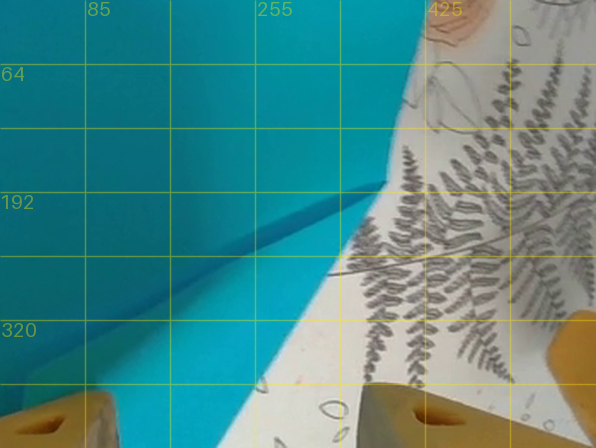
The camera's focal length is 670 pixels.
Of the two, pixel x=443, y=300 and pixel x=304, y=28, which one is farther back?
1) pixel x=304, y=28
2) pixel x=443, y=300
2)
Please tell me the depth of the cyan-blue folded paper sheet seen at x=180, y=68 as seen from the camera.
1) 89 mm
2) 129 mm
1)
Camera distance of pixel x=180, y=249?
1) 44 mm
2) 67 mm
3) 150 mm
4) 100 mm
4)
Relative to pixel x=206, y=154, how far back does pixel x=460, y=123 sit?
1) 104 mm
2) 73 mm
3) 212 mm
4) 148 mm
2)
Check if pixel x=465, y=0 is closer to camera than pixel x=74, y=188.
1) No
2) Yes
1)
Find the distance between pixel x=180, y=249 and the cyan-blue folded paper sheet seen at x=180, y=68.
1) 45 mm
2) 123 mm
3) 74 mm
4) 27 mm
4)
